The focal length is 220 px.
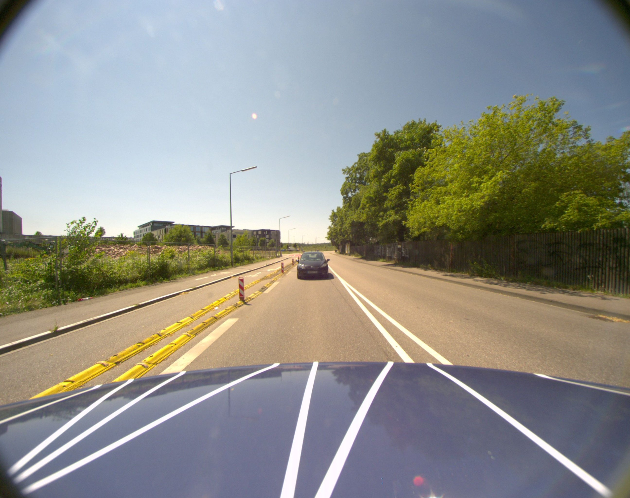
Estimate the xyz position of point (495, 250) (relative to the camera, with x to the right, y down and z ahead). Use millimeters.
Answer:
(8813, -61, 10882)

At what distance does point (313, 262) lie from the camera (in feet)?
39.6

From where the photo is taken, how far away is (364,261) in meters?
26.5

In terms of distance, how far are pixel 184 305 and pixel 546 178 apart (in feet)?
47.2

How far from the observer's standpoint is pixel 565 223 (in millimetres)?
7543

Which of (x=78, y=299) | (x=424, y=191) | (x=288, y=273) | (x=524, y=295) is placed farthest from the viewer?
(x=424, y=191)

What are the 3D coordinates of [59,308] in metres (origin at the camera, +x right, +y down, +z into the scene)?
(-7.34, 1.63, 6.33)

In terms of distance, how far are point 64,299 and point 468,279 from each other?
16.1 meters

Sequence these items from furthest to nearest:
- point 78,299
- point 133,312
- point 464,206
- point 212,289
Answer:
point 212,289
point 464,206
point 78,299
point 133,312

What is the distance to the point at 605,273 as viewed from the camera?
7.02 meters

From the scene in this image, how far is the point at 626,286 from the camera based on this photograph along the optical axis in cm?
658

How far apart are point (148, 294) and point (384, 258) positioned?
22.1 metres

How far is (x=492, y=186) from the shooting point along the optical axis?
7.85 m

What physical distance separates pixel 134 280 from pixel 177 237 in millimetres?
57330

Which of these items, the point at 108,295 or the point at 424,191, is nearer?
the point at 108,295

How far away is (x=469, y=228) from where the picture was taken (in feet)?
33.2

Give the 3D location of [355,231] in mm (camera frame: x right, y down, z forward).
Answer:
(5090, -2553, 28383)

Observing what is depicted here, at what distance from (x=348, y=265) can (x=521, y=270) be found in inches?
546

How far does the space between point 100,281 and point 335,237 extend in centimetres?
5465

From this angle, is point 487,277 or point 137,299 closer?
point 137,299

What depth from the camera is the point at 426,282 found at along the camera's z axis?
11200mm

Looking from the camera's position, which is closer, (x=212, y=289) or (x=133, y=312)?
(x=133, y=312)

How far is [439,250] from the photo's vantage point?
599 inches
